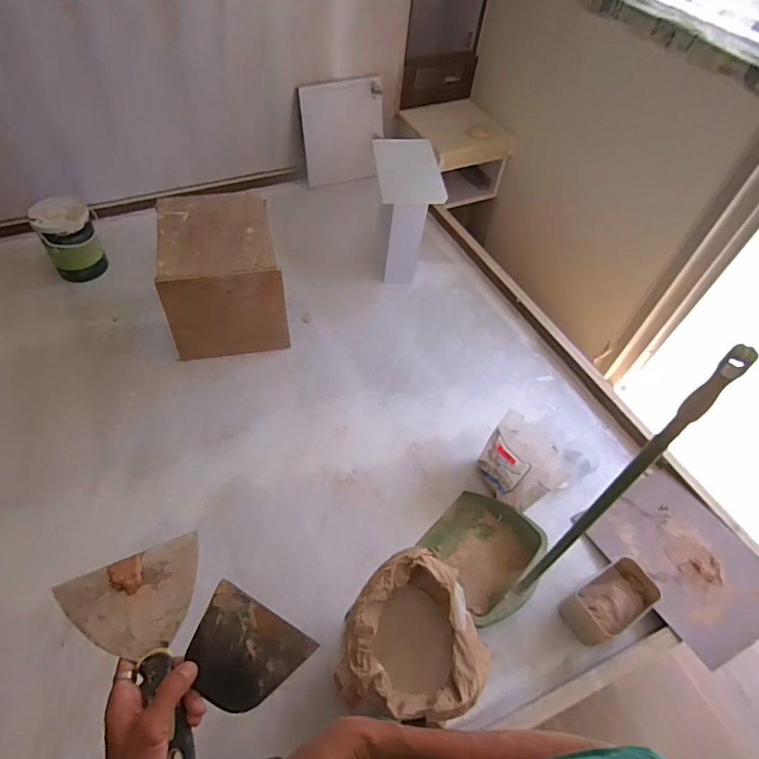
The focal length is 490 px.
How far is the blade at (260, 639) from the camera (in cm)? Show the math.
Endpoints: (217, 586), (313, 653)
Physical size ≈ 10.9 cm
Size in the image = √((313 - 217)² + (653 - 586)²) = 117 px
Depth = focal length · physical size / size in the image = 490 · 10.9 / 117 = 45.6 cm
